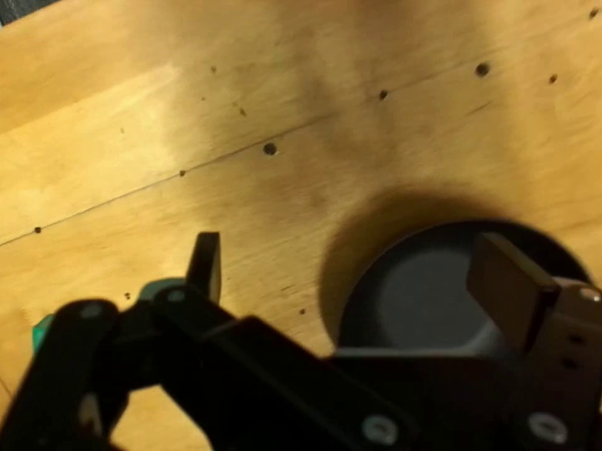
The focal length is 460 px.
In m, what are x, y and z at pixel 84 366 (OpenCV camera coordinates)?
(-0.041, 0.027, 0.085)

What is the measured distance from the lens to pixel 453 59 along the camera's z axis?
1.179ft

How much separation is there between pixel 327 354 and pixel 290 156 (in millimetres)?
175

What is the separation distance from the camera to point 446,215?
0.38 meters

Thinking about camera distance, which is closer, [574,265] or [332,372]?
[332,372]

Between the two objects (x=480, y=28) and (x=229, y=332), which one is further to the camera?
(x=480, y=28)

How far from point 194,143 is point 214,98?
0.130ft

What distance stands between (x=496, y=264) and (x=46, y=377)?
0.13m

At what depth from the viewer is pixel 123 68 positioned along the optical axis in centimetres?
35.7

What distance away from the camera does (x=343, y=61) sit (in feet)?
1.18

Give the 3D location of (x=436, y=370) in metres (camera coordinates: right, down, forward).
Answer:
(0.026, 0.029, 0.093)

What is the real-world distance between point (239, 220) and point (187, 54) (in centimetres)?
13.8

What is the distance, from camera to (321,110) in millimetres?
365

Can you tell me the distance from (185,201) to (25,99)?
0.15 metres

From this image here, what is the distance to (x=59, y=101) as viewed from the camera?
36.1 cm

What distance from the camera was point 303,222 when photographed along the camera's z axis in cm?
38.2

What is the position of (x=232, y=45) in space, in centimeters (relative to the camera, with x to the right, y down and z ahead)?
(-5.3, -14.0, 35.5)

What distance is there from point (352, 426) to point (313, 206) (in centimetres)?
31.5

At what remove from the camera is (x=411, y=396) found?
0.280ft

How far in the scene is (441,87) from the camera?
0.36m

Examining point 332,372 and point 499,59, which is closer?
point 332,372
